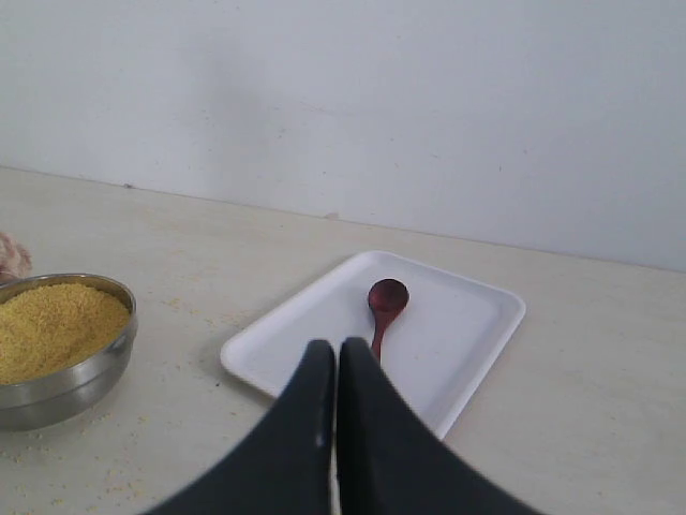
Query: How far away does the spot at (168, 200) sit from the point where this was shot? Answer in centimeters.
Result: 77.6 cm
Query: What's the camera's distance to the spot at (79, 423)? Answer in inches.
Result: 15.2 in
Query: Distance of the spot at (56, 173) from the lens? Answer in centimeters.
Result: 83.9 cm
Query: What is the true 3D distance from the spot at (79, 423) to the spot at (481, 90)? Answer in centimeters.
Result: 49.9 cm
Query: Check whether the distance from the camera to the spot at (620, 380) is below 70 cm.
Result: yes
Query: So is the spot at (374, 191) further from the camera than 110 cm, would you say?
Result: no
